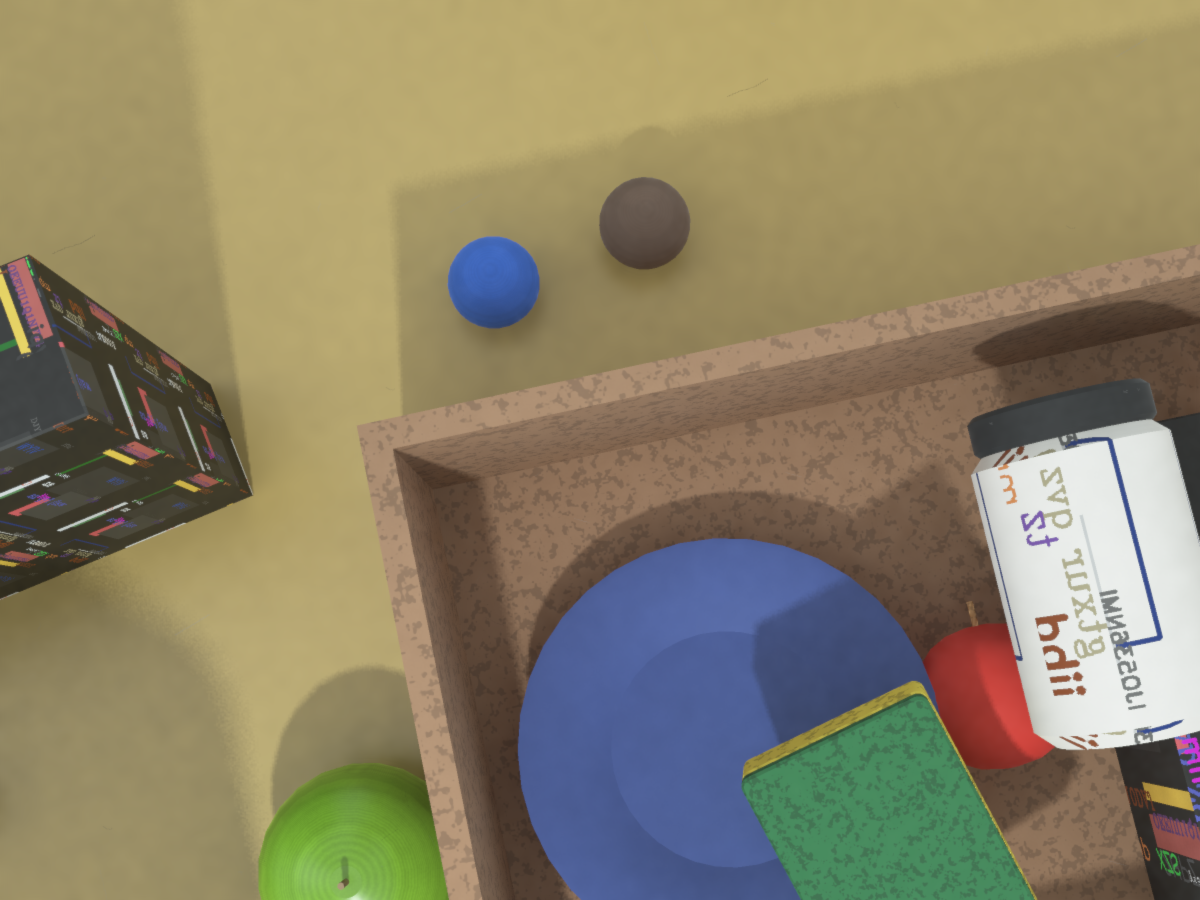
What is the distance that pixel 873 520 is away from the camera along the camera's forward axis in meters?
0.61

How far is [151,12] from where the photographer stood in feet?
2.15

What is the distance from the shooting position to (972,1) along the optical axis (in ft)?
2.15

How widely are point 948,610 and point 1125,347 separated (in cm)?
14.2

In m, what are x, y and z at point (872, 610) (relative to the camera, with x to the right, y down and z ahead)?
(0.110, 0.065, 0.573)

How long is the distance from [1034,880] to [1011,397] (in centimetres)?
20.5

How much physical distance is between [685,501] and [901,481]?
0.10 meters

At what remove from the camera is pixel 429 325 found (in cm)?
63.3

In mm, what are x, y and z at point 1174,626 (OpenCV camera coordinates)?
(193, 59, 477)

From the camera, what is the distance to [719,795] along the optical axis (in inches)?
22.14

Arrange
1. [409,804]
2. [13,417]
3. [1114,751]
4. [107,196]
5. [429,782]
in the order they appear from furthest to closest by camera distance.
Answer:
[107,196]
[1114,751]
[409,804]
[429,782]
[13,417]

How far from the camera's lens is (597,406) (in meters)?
0.51

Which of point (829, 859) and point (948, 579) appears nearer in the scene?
point (829, 859)

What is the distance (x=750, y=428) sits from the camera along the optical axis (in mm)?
622

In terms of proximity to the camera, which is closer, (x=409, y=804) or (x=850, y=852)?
(x=850, y=852)

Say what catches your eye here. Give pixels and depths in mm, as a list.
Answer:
- plate [691,713]: 575 mm
- ball [644,223]: 599 mm

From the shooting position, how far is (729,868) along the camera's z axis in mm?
552

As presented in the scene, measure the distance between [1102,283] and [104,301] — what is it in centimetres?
42.2
